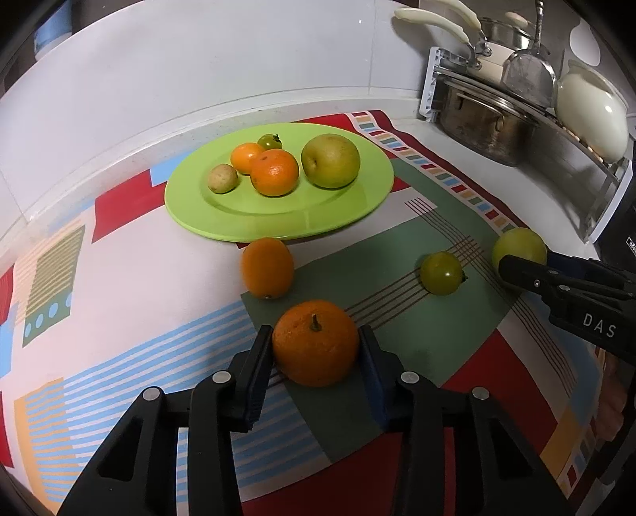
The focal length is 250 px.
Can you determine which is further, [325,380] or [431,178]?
[431,178]

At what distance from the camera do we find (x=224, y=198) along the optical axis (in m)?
0.199

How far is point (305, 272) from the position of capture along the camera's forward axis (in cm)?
15.8

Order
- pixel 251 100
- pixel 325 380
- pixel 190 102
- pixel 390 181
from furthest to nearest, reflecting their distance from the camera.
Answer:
pixel 251 100
pixel 190 102
pixel 390 181
pixel 325 380

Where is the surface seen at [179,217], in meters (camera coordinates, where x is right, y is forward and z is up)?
(-0.105, 0.164, 0.040)

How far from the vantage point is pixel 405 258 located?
0.542 ft

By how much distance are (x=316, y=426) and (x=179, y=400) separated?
6.7 cm

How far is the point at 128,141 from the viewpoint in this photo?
205 millimetres

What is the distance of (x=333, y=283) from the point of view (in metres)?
0.152

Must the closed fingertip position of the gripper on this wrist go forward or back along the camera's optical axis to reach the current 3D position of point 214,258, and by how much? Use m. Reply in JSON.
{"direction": "forward", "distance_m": 0.034}

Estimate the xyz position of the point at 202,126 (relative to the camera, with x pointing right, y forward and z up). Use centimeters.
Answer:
(-14.0, 24.2, 17.8)

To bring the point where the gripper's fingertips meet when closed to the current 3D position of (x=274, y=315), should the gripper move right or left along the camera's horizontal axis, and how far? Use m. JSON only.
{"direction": "left", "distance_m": 0.023}

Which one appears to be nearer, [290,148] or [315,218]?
[315,218]

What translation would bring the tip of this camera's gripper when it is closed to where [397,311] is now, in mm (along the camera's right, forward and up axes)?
(50, 9, 9)

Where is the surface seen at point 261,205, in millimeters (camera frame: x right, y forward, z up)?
(-44, 192, 53)

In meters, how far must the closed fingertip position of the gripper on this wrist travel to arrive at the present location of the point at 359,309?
0.030

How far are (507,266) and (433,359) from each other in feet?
0.275

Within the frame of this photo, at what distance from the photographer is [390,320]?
5.37 inches

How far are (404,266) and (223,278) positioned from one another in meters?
0.122

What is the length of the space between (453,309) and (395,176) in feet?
0.518

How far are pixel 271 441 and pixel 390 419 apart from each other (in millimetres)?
66

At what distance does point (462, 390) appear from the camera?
0.107 metres

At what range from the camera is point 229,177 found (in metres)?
0.194

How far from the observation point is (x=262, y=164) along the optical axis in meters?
0.178

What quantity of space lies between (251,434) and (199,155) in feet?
0.882

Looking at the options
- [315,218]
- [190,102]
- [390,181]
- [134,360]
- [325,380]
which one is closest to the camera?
[325,380]
